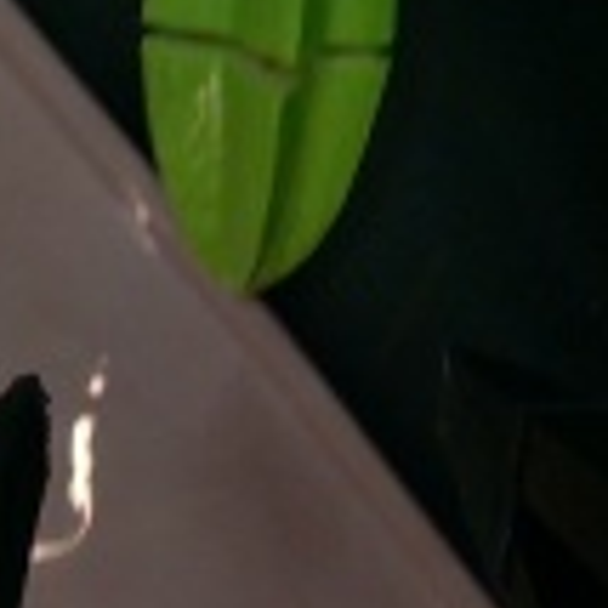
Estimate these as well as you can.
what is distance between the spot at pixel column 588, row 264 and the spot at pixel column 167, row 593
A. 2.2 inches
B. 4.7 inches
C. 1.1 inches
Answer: B
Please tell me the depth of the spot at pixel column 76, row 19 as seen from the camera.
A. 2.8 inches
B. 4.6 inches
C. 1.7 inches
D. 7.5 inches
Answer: D
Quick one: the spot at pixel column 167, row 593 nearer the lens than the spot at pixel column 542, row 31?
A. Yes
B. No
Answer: B
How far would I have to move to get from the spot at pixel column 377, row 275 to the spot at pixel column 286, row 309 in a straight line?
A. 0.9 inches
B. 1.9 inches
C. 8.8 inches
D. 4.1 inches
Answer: A
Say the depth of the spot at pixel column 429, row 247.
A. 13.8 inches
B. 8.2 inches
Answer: B
